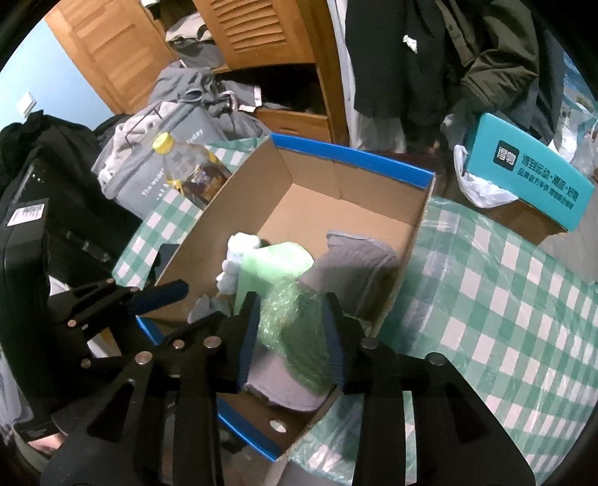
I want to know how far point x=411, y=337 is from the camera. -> around 0.223 m
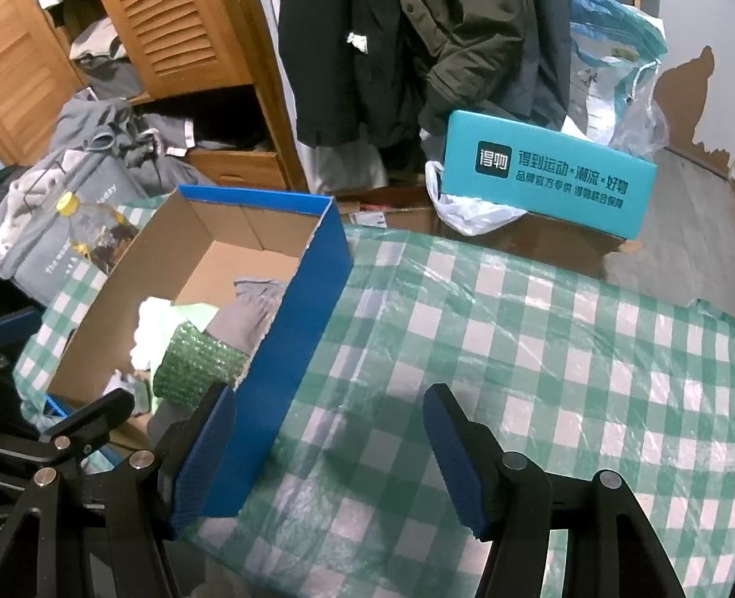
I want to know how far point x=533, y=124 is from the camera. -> around 0.463 m
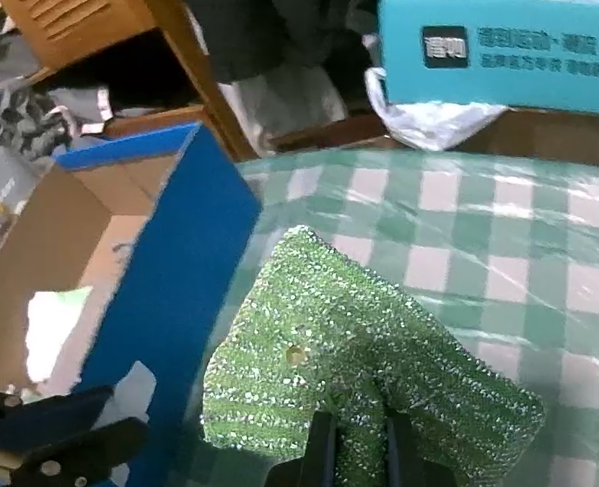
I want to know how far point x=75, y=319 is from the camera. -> around 0.375 m
